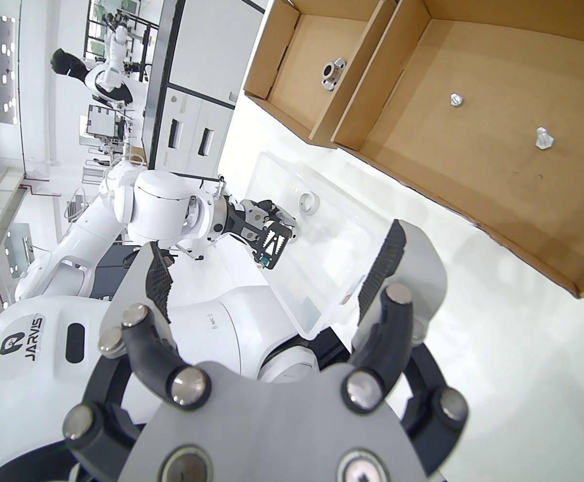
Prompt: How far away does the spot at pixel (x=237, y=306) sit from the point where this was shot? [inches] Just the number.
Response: 19.9

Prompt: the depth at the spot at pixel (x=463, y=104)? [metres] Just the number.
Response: 0.275

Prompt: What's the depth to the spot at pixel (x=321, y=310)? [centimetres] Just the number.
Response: 45.7

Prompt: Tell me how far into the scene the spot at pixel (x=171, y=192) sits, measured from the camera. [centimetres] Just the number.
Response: 29.9

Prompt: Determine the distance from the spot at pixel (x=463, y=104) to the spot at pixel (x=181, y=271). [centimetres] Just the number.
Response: 418.5

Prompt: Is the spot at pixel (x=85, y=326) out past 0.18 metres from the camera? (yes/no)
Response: yes

